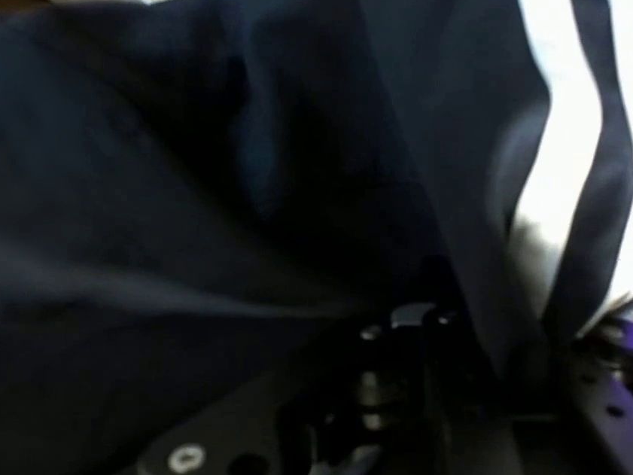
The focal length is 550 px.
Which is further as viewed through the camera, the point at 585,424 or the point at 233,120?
the point at 233,120

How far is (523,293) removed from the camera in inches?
4.19

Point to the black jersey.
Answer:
(281, 183)

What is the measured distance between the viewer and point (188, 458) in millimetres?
86

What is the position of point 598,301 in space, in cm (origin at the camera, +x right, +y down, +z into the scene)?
(5.9, 1.3, 11.0)

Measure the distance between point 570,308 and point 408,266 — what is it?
0.178 ft

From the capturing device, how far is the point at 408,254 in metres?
0.159

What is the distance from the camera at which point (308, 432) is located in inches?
4.07

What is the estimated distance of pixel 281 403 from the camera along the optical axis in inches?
3.82

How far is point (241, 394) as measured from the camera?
0.332ft

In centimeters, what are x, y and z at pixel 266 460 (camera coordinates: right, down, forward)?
(-0.8, 3.5, 8.7)

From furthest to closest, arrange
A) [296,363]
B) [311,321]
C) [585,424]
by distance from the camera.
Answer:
[311,321], [296,363], [585,424]

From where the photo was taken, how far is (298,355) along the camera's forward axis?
11.2 centimetres

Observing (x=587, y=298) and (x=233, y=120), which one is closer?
(x=587, y=298)

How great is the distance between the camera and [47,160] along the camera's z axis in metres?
0.150

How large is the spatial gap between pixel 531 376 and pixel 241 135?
10.7 cm

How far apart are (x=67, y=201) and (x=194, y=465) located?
9.2cm

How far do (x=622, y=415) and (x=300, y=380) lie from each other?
55 millimetres
